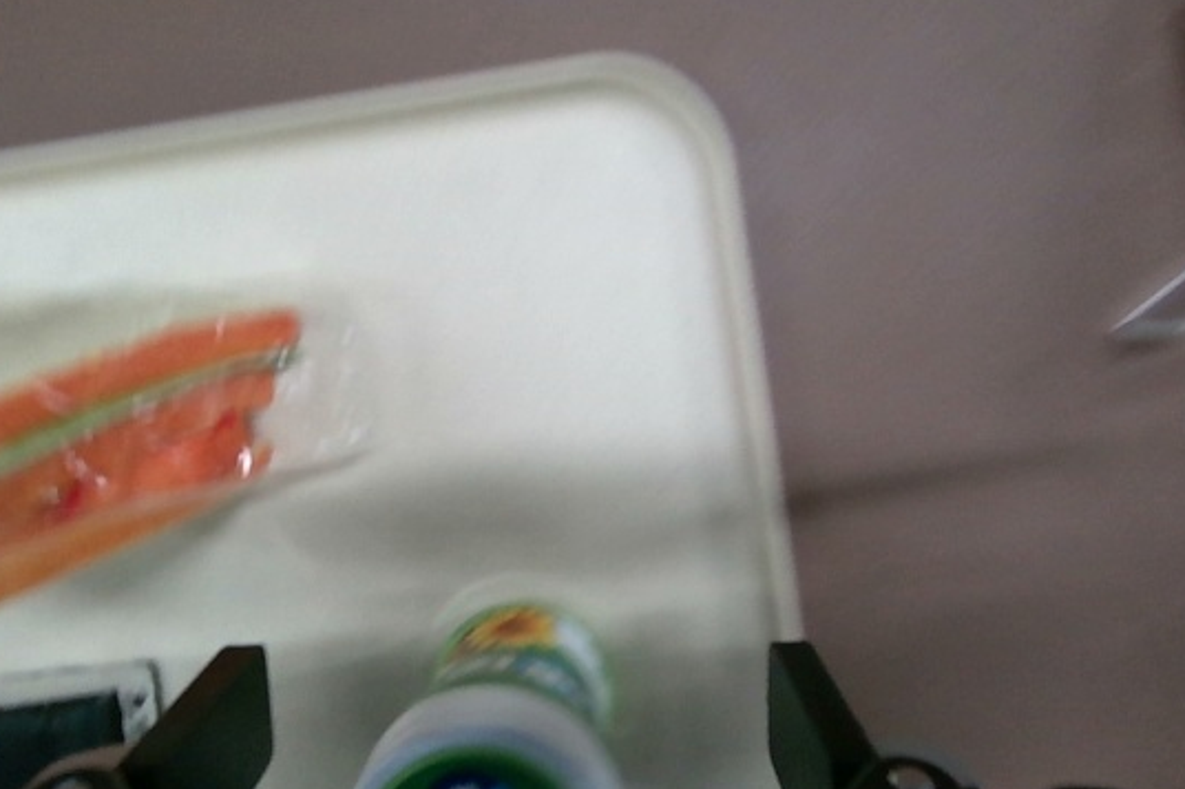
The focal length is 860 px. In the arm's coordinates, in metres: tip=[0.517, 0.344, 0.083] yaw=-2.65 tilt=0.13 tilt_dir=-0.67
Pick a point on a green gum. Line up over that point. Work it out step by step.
Green gum: pixel (494, 768)
Spot straight below the gripper: (564, 545)
Gap right in the image ≈ -0.006 m
Gap up in the image ≈ -0.021 m
Image right, in the arm's axes = (cos(yaw), sin(yaw)) = (cos(-2.65), sin(-2.65)) = (-0.882, -0.472)
Image up, in the arm's axes = (-sin(yaw), cos(yaw)) = (0.472, -0.882)
Move = gap right · image right + gap up · image up = -0.006 · (-0.882, -0.472) + (-0.021) · (0.472, -0.882) = (-0.005, 0.021) m
Target = tip + move = (0.517, 0.344) + (-0.005, 0.021) = (0.512, 0.365) m
Length of the move = √((-0.005)² + 0.021²) = 0.022 m
Already lined up (within 0.02 m)? 0.022 ≥ 0.02, so no
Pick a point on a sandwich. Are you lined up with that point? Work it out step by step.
Sandwich: pixel (74, 447)
Spot straight below the gripper: (564, 545)
Gap right in the image ≈ -0.098 m
Gap up in the image ≈ 0.037 m
Image right, in the arm's axes = (cos(yaw), sin(yaw)) = (cos(-2.65), sin(-2.65)) = (-0.882, -0.472)
Image up, in the arm's axes = (-sin(yaw), cos(yaw)) = (0.472, -0.882)
Move = gap right · image right + gap up · image up = -0.098 · (-0.882, -0.472) + 0.037 · (0.472, -0.882) = (0.104, 0.014) m
Target = tip + move = (0.517, 0.344) + (0.104, 0.014) = (0.621, 0.358) m
Length of the move = √(0.104² + 0.014²) = 0.105 m
Lined up (within 0.02 m)? 0.105 ≥ 0.02, so no
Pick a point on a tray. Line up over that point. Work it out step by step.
Tray: pixel (593, 292)
Spot straight below the gripper: (564, 545)
Gap right in the image ≈ 0.010 m
Gap up in the image ≈ 0.071 m
Image right, in the arm's axes = (cos(yaw), sin(yaw)) = (cos(-2.65), sin(-2.65)) = (-0.882, -0.472)
Image up, in the arm's axes = (-sin(yaw), cos(yaw)) = (0.472, -0.882)
Move = gap right · image right + gap up · image up = 0.010 · (-0.882, -0.472) + 0.071 · (0.472, -0.882) = (0.025, -0.067) m
Target = tip + move = (0.517, 0.344) + (0.025, -0.067) = (0.542, 0.277) m
Length of the move = √(0.025² + (-0.067)²) = 0.072 m
Already lined up (within 0.02 m)? 0.072 ≥ 0.02, so no
